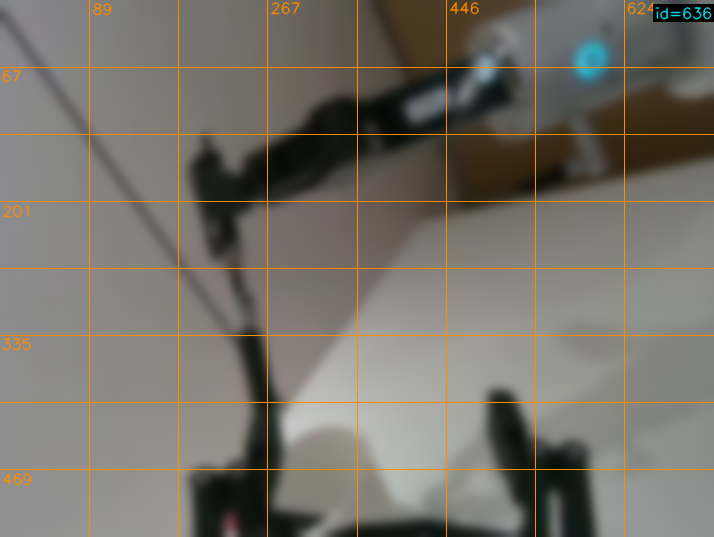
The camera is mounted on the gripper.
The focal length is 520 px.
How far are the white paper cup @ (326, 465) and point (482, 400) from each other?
180mm
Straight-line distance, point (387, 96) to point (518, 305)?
409mm
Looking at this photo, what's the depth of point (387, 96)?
221mm
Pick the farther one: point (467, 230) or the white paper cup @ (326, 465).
point (467, 230)
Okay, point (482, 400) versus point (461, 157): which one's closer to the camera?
point (482, 400)
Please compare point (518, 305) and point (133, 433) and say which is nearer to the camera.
point (133, 433)
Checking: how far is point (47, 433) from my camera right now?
418mm
